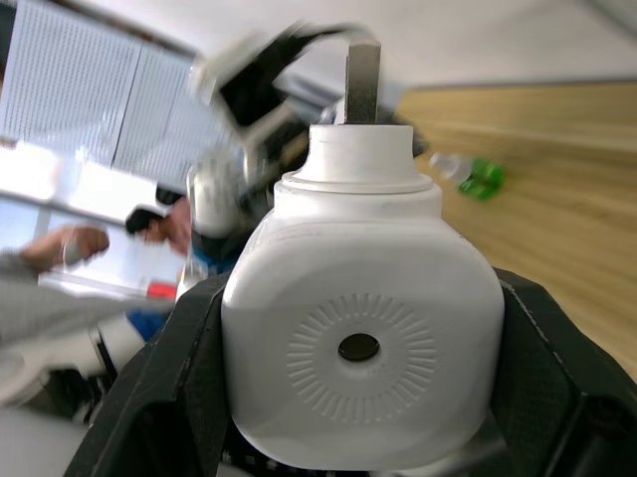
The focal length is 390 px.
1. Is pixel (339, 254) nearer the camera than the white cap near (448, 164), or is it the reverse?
Pixel (339, 254) is nearer the lens.
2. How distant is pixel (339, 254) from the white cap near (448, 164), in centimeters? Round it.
Approximately 34 cm.
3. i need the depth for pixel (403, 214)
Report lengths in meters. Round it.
Somewhere near 0.07 m.
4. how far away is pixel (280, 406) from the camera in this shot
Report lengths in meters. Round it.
I'd estimate 0.08 m.
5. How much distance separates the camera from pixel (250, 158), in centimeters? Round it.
Pixel (250, 158) sits about 27 cm away.
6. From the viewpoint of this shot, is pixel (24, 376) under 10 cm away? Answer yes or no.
no
